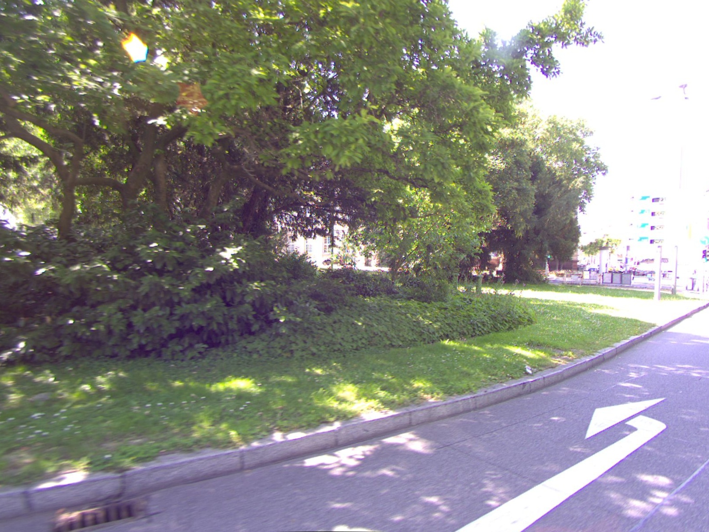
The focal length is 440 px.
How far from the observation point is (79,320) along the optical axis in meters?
5.03

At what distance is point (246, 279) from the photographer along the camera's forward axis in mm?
6642

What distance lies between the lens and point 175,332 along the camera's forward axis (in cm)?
587

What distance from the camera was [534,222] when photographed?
27366 mm

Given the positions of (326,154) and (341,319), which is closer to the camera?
(326,154)

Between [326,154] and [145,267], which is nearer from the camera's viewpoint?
[326,154]

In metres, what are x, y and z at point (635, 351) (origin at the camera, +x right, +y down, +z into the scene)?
(5.26, 1.55, 8.45)

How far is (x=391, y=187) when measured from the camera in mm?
9766

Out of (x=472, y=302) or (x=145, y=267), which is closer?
(x=145, y=267)

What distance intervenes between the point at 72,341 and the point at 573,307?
42.4 ft

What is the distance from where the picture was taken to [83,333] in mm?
5073

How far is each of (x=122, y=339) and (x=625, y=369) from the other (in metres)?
7.24

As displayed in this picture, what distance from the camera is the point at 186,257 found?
568cm

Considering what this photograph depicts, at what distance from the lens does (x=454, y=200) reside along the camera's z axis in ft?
25.5

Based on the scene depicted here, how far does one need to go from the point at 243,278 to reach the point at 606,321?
356 inches

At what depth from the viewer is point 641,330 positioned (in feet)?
36.2

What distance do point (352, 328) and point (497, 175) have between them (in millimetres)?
19011

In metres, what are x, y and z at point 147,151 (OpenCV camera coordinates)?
(-3.82, -2.03, 7.90)

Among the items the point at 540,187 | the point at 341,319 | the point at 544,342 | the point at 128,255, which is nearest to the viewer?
the point at 128,255

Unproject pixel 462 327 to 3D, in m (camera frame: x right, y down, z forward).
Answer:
(2.01, 1.10, 8.22)

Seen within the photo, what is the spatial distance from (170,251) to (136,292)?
64cm

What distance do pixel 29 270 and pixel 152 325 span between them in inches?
59.7

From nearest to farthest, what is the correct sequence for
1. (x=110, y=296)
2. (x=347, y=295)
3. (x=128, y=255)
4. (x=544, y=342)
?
(x=110, y=296), (x=128, y=255), (x=544, y=342), (x=347, y=295)
